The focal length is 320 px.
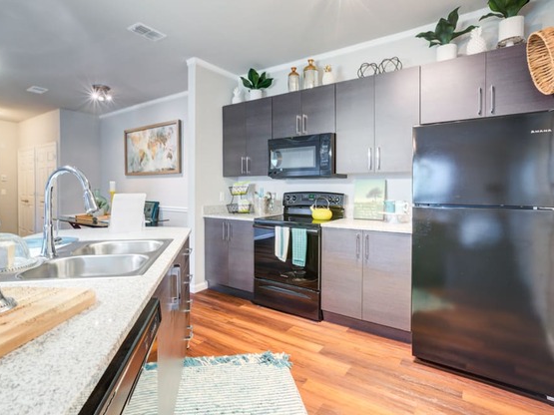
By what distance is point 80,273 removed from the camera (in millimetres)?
1471

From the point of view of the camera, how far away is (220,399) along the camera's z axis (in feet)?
5.80

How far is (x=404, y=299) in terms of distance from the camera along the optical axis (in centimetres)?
240

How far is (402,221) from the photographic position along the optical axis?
2785 millimetres

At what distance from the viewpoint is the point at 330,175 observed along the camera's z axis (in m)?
3.03

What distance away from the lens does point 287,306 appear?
295cm

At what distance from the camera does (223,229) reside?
345 cm

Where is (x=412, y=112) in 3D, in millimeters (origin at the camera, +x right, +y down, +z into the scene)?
(1075, -756, 2576)

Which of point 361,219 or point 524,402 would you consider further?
point 361,219

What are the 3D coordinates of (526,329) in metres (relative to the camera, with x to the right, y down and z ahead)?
(1.36, 0.67, 1.78)

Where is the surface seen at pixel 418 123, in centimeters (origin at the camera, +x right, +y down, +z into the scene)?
(111, -66, 255)

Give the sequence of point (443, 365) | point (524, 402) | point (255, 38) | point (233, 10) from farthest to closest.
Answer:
point (255, 38)
point (233, 10)
point (443, 365)
point (524, 402)

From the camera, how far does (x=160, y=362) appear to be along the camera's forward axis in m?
1.08

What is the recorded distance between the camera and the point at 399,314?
2.42 m

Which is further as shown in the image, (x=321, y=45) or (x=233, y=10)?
(x=321, y=45)

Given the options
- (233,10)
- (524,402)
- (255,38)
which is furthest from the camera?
(255,38)

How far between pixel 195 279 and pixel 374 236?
6.66 ft

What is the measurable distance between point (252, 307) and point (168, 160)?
2.76m

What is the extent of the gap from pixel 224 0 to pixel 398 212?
2.16 metres

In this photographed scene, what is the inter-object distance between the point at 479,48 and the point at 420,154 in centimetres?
101

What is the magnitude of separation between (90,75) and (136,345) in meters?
4.18

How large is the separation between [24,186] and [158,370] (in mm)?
7243

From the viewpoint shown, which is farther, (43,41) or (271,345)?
(43,41)
